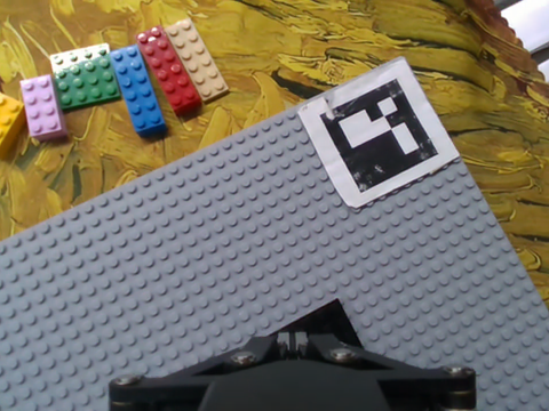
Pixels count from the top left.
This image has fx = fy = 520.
Which side, right or left, should the arm veer to deliberately nudge the blue brick at (132,74)?
left

If the picture were mirrored horizontally, on which side of the black-and-white square marker at (381,140) would the blue brick at (132,74) show up, right or left?
right

Would a gripper entering from the left border of the photo reach the black-and-white square marker at (381,140) sooner than one entering from the right border?
no

Which has less clearance from the photo's bottom edge, the blue brick at (132,74) or the black-and-white square marker at (381,140)?
the black-and-white square marker

